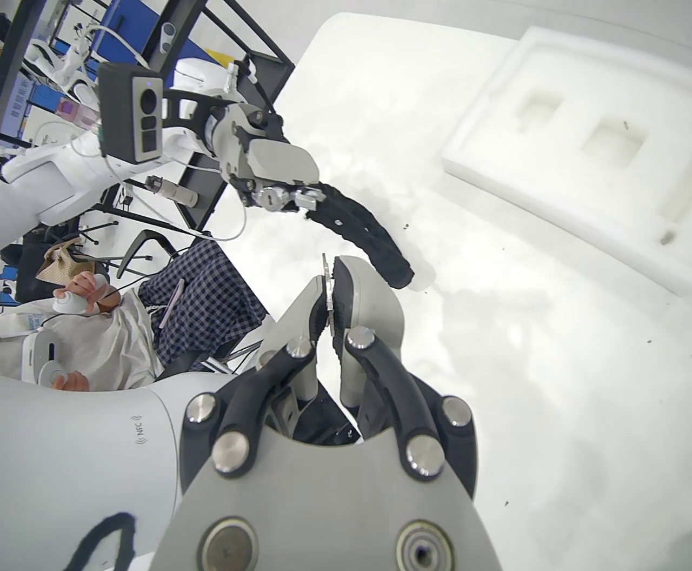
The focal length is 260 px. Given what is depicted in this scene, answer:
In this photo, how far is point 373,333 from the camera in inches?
3.26

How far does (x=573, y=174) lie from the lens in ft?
0.889

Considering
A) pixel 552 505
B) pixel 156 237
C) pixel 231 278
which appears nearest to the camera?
pixel 552 505

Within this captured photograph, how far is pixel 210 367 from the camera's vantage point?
0.806 meters

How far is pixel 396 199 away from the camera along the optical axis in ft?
1.369

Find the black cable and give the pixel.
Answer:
(362,232)

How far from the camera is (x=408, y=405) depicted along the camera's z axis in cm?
6.5

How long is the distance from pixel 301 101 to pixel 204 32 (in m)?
2.691

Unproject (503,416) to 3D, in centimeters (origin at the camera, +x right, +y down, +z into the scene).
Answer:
(20.7, 17.4, 30.4)

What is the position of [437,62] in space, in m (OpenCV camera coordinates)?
(0.167, -0.353, 0.403)

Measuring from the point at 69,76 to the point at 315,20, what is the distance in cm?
198.4

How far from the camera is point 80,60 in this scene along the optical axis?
1.741 m

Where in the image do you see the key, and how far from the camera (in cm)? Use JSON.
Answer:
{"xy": [329, 303], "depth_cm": 11.1}

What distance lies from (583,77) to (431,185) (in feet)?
0.714

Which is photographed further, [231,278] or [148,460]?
[231,278]

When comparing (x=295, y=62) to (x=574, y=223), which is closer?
(x=574, y=223)

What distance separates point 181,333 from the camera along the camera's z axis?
73.0cm

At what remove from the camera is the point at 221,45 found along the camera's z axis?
77.98 inches

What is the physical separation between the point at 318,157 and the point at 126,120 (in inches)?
15.03
